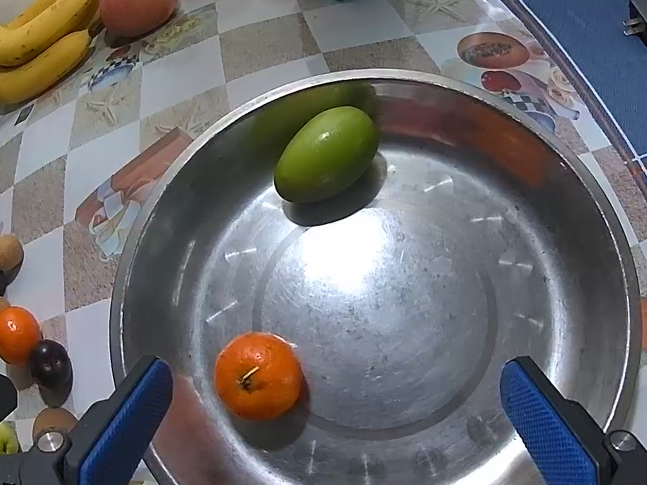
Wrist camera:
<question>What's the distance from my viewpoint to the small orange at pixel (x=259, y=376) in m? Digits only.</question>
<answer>0.142</answer>
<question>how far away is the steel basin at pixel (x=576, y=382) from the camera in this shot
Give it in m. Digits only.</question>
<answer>0.141</answer>
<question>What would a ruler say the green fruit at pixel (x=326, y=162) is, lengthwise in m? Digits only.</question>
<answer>0.057</answer>
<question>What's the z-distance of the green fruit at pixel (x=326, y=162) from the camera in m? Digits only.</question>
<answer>0.173</answer>
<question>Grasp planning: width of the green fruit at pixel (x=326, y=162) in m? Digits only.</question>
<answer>0.037</answer>
